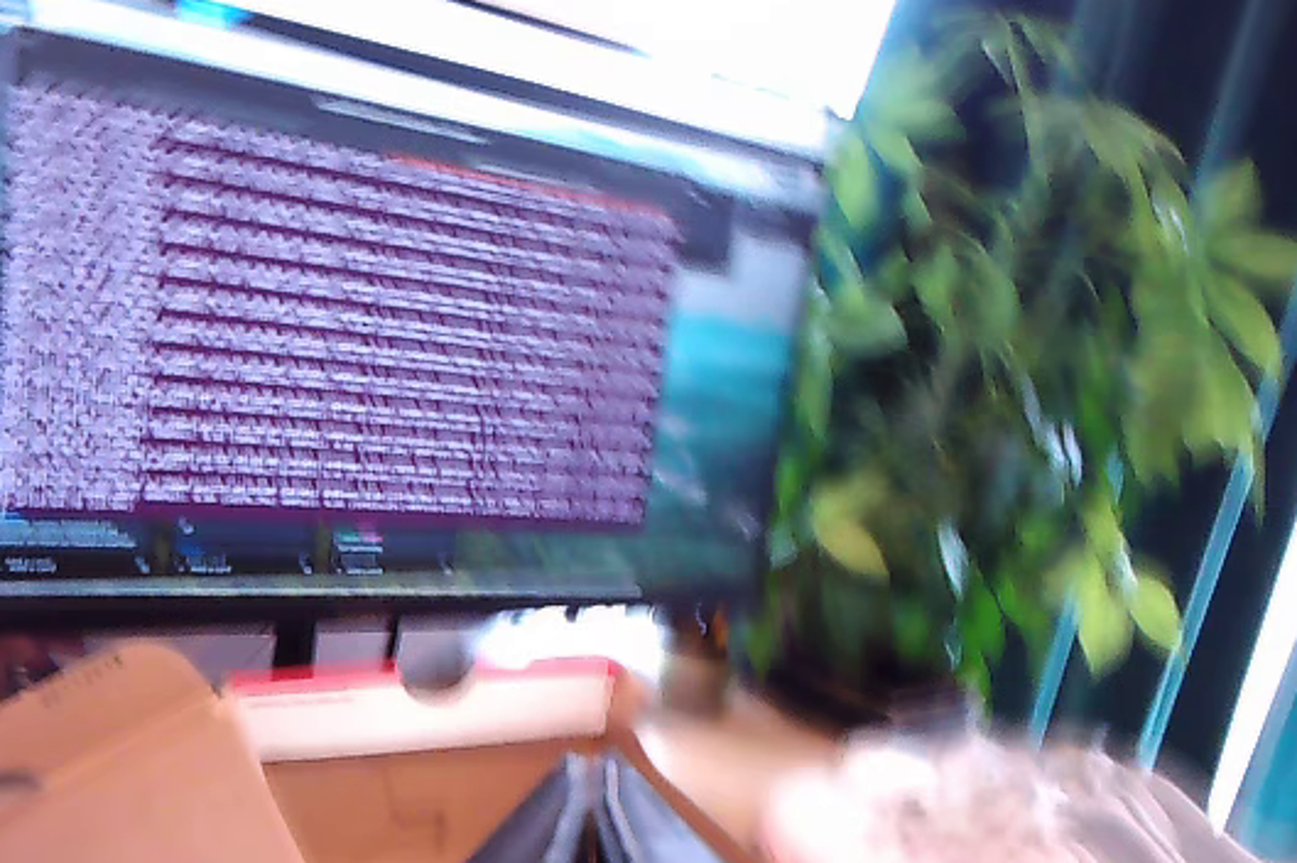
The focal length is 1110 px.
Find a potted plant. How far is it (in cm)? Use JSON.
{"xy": [1038, 329], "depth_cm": 80.7}
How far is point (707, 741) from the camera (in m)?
0.80
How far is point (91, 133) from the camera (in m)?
0.48
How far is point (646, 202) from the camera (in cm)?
62.0
